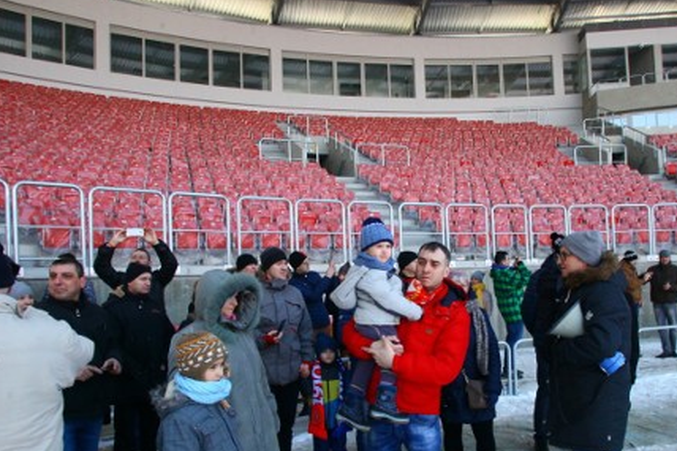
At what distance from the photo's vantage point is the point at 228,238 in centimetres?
789

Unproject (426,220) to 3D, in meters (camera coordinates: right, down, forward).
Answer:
(1.68, -0.08, 11.85)

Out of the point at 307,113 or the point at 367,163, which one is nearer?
the point at 367,163

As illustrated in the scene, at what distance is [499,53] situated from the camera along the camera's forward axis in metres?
27.5

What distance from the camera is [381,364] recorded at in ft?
9.73

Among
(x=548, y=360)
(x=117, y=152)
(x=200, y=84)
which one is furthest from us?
(x=200, y=84)

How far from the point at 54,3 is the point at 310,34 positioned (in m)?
9.44

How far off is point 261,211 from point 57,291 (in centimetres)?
663

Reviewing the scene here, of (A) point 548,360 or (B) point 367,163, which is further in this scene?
(B) point 367,163

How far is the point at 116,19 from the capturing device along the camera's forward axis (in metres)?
22.9

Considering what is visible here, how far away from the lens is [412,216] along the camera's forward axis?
12530 mm

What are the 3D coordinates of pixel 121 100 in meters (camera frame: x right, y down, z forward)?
(-7.17, -4.10, 21.44)

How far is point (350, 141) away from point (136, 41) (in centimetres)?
951

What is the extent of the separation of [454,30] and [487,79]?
112 inches

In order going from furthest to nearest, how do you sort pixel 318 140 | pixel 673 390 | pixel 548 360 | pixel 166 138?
pixel 318 140 → pixel 166 138 → pixel 673 390 → pixel 548 360

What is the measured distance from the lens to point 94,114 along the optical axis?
1809 centimetres

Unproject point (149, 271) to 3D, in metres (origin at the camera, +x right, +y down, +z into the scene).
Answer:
(-1.35, 0.33, 4.53)

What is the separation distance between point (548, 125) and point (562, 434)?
2406 centimetres

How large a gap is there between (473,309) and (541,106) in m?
25.0

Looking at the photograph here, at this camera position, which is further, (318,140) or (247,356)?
(318,140)

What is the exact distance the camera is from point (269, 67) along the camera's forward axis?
25540 millimetres

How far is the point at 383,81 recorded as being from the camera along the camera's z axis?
88.8 ft

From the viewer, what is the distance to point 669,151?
68.2 feet
